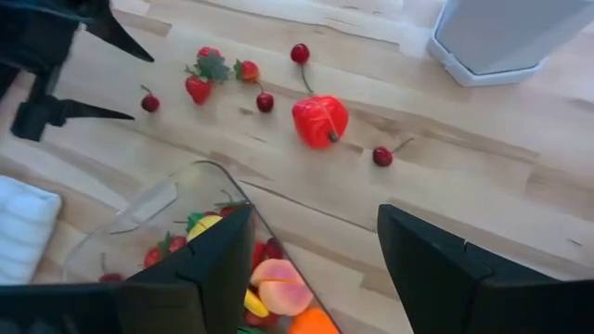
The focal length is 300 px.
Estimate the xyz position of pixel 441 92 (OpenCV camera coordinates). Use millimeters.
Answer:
(173, -86, 357)

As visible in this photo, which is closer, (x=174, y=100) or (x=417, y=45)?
(x=417, y=45)

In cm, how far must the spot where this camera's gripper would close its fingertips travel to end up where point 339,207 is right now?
23.4

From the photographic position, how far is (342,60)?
1.266 feet

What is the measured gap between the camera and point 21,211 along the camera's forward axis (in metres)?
0.352

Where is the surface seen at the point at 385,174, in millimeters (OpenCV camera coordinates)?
(101, 11, 341)

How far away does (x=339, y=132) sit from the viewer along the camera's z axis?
0.329m

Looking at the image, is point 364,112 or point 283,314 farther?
point 364,112

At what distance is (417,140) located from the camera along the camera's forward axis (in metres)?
0.346

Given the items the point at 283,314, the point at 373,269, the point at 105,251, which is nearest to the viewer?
the point at 283,314

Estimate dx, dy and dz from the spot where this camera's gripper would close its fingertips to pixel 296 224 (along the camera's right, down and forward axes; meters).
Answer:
(-0.010, 0.049, 0.231)

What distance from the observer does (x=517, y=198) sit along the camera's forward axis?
31.5cm

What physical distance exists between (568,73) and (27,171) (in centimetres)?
69.1

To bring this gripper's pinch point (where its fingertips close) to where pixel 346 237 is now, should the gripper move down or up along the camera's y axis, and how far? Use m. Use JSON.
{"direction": "down", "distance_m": 0.061}

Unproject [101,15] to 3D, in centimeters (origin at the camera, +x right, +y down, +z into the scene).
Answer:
(-19.8, -15.3, 30.5)

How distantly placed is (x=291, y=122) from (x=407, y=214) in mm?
288

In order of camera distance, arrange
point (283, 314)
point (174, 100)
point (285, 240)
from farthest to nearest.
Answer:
point (174, 100), point (285, 240), point (283, 314)

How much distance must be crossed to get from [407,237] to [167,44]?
453 mm

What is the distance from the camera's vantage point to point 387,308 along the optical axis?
0.306 meters

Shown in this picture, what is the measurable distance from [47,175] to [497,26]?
0.550 meters

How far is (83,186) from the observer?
0.391 meters

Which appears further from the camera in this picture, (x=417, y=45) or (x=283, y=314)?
(x=417, y=45)

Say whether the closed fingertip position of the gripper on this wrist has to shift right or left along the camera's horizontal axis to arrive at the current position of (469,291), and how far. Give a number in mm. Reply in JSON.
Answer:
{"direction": "right", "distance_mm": 25}

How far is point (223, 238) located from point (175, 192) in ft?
1.054

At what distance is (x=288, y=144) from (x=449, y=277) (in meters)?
0.307

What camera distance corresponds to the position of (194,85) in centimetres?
37.5

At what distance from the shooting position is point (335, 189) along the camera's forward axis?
0.345 meters
